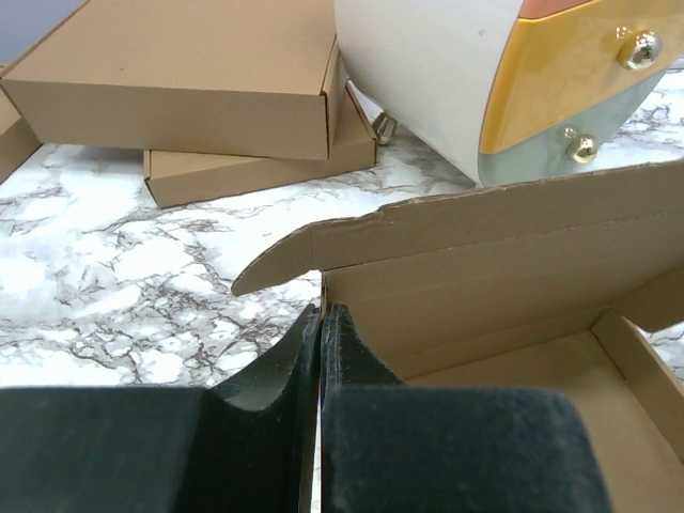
1. Who's farther from the camera here, the point at 168,367 or the point at 570,170?
point at 570,170
2. How much distance separates the camera from the point at 88,128 in mm? A rough figure will do. Digits only.
353
3. How much more depth does the point at 626,127 have than the point at 136,141 in mm? A rough figure will do. Digits only.
78
4. Depth estimate for the point at 37,79, please. (Unit: mm) A rough figure will do. Digits only.
321
5. If I'm looking through this camera, how far away is the point at 360,58 in mm? A rough figure will do. Digits only.
329
6. Measure the straight-line distance from the point at 570,170 to the point at 88,128. (Unit: mm) A rough figure will do. Digits only.
408
